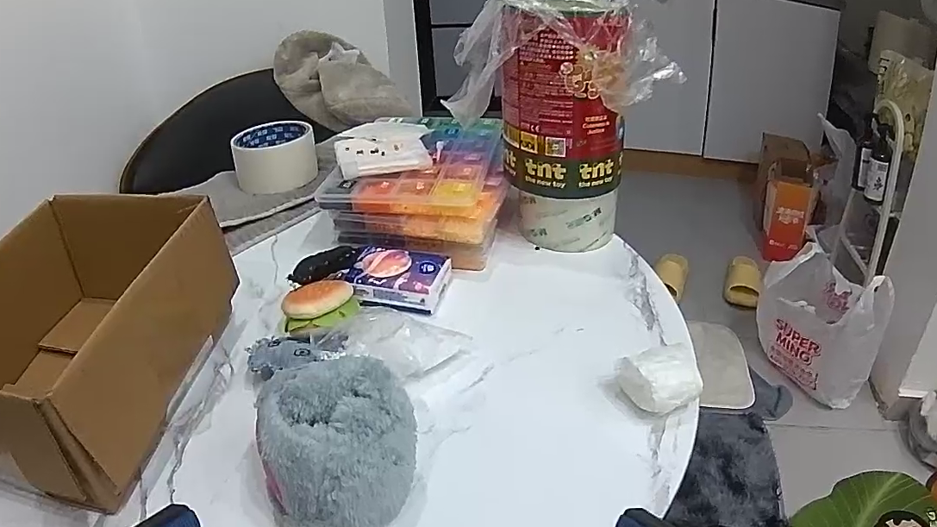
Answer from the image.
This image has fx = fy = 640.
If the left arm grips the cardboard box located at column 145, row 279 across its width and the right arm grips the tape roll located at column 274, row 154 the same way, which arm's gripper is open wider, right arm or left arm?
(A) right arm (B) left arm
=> B
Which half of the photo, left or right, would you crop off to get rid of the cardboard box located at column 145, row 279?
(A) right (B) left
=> B
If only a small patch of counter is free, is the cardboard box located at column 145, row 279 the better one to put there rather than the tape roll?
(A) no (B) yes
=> A
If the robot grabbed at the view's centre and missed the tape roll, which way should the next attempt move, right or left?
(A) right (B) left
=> B
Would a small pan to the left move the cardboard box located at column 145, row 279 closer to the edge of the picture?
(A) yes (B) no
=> B
